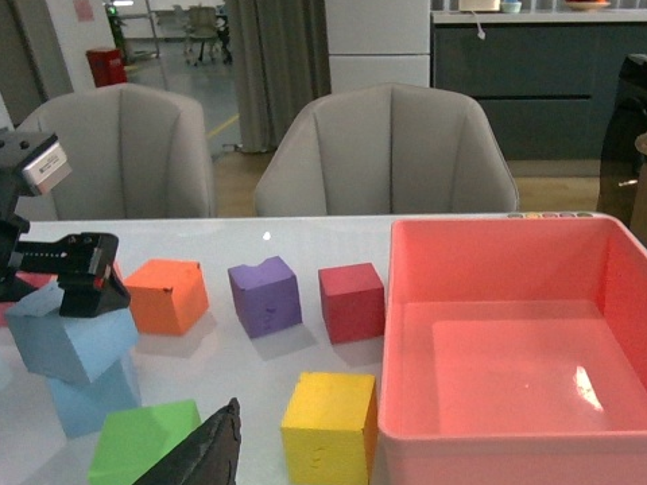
Operator: What's the left-right and up-down distance between where the gripper is pointing and the pink bin @ x=558, y=473?
Robot: 8.9 cm to the right, 18.6 cm down
